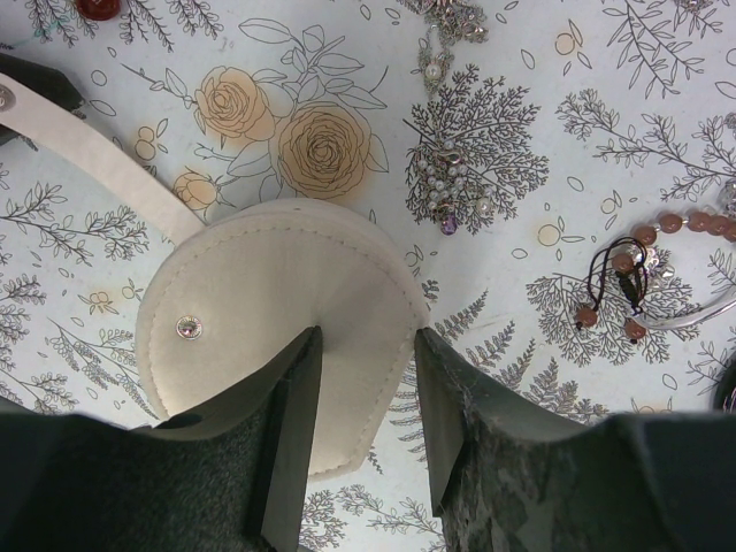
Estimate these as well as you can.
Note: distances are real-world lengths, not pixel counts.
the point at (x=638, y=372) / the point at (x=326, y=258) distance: 15.3 centimetres.
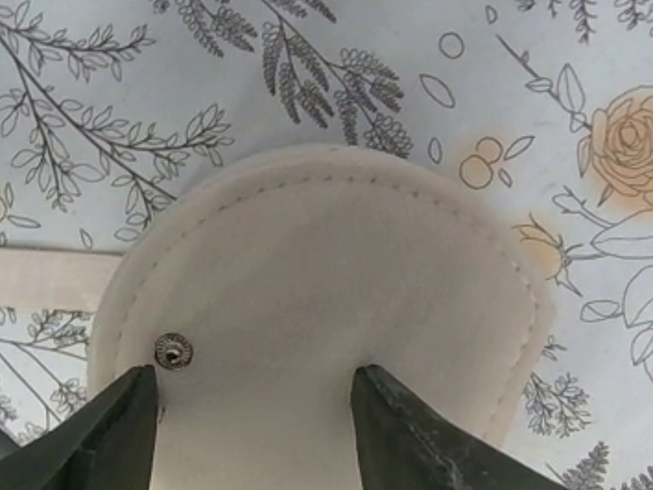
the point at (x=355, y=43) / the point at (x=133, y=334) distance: 9.3 centimetres.
